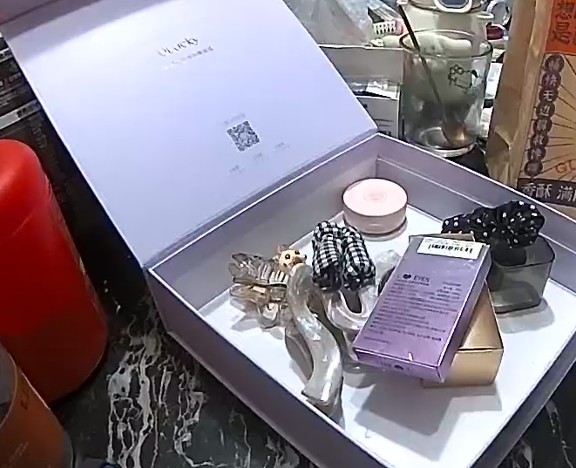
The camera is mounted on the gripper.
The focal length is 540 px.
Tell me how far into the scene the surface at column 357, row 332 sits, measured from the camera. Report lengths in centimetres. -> 28.3
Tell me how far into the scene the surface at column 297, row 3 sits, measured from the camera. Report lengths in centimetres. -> 49.7
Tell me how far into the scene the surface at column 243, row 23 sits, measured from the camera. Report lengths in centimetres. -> 41.3
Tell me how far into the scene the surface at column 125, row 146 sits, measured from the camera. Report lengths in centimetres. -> 34.3
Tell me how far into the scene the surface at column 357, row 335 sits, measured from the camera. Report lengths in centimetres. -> 28.1
